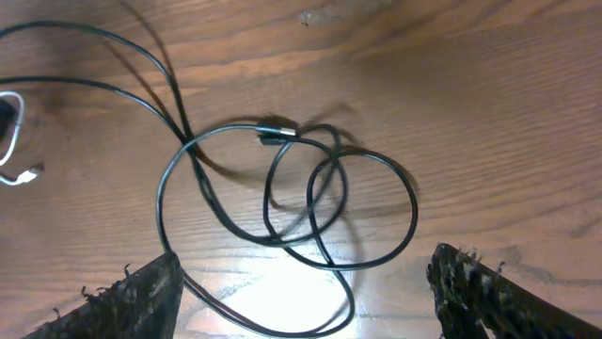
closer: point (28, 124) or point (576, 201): Point (576, 201)
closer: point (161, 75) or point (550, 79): Point (550, 79)
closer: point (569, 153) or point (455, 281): Point (455, 281)
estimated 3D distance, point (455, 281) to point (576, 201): 249 millimetres
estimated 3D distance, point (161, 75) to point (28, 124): 164 millimetres
